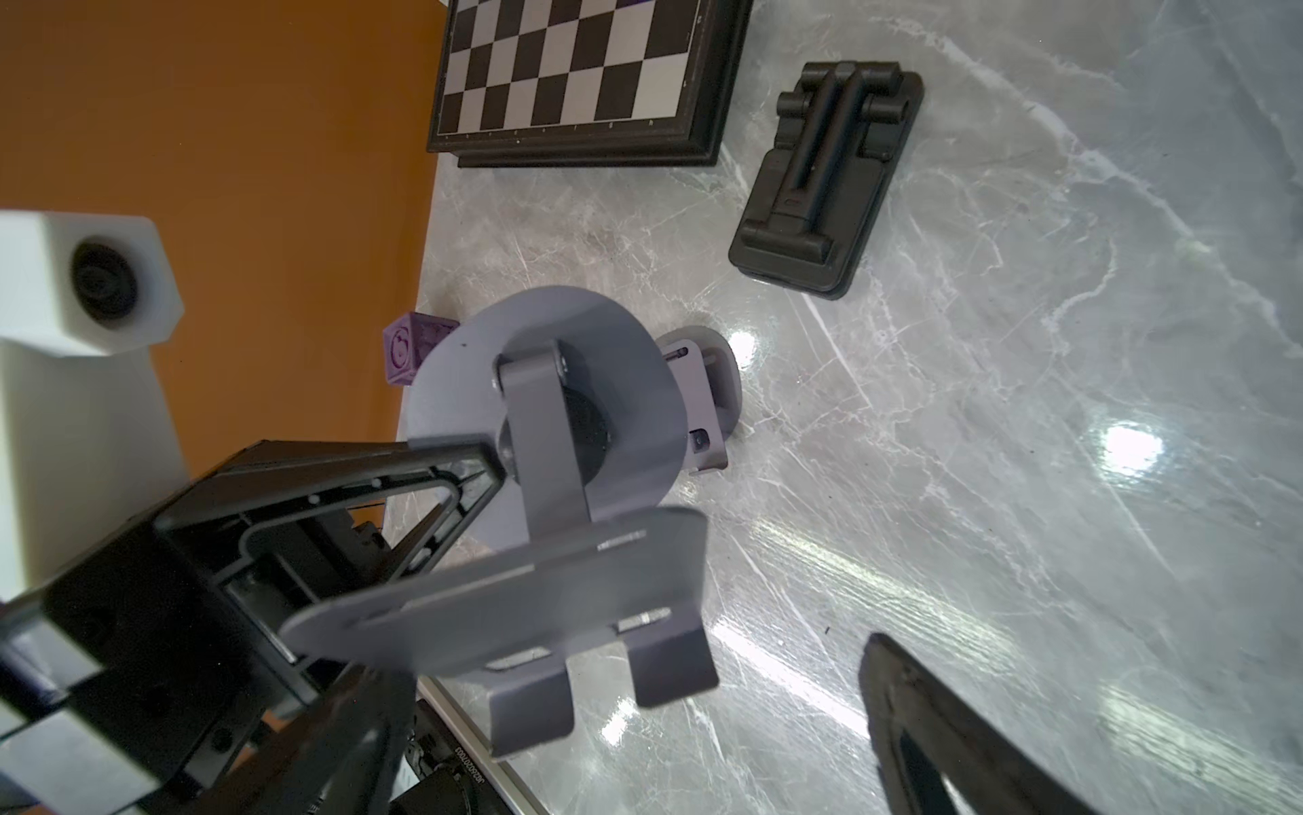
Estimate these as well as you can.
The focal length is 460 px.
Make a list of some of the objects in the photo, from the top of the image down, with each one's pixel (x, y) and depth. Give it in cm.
1. black and white chessboard: [522, 82], 38.1 cm
2. purple cube: [408, 341], 44.5 cm

